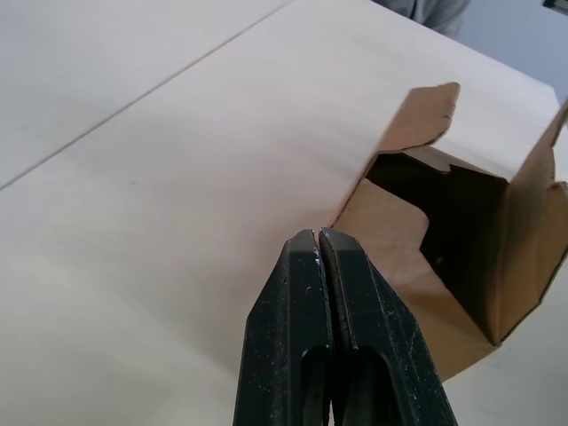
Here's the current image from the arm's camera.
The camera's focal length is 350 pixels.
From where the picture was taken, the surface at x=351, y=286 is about 7 cm away.
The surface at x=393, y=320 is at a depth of 6 cm.
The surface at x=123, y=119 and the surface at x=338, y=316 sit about 22 cm from each other.
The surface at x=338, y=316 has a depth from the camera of 6 cm.
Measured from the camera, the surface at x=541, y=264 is 10 cm away.
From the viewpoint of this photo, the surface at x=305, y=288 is 7 cm away.
